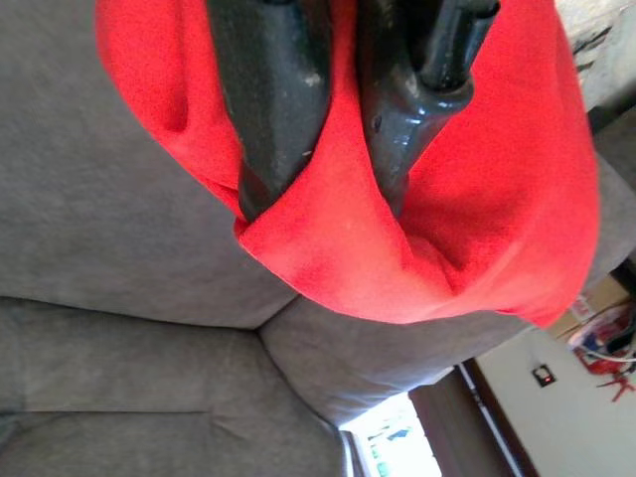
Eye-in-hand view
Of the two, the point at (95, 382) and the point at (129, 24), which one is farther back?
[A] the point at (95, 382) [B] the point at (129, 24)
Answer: A
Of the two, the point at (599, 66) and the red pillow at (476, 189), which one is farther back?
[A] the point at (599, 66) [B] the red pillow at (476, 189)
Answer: A
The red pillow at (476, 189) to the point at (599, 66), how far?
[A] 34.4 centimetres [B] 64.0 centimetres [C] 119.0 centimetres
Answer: C
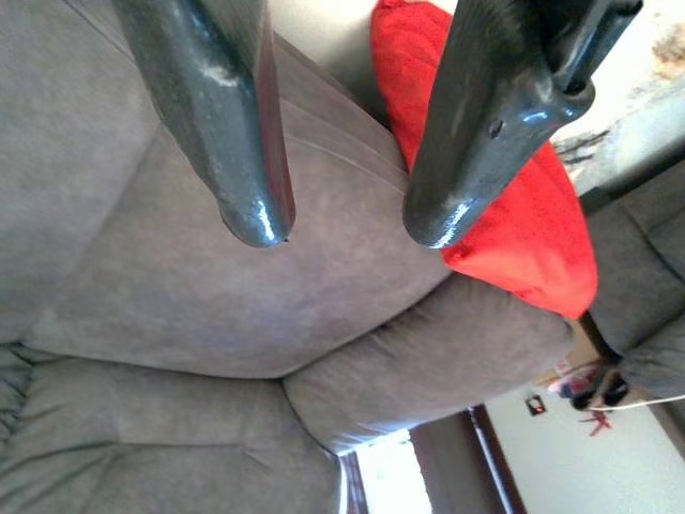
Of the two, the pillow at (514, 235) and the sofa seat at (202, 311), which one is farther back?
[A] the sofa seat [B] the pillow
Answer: A
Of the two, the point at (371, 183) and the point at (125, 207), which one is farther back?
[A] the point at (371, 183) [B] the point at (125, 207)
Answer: A
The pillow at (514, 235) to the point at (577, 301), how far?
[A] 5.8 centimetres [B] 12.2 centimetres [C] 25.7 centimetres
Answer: C
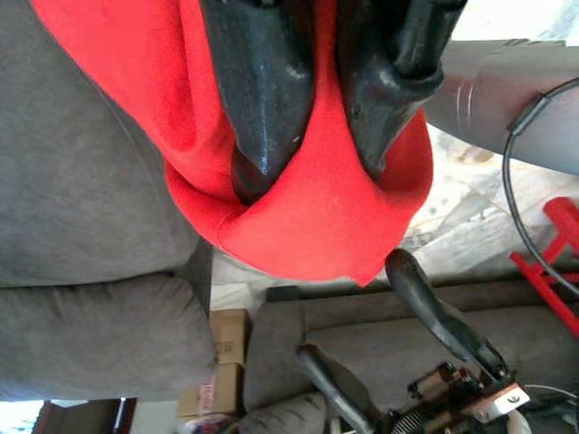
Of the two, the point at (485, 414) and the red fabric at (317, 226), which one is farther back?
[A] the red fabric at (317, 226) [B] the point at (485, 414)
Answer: B
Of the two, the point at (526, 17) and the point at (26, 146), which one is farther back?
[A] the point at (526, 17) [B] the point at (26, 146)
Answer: A
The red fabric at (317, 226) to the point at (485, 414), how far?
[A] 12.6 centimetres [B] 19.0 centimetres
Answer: B
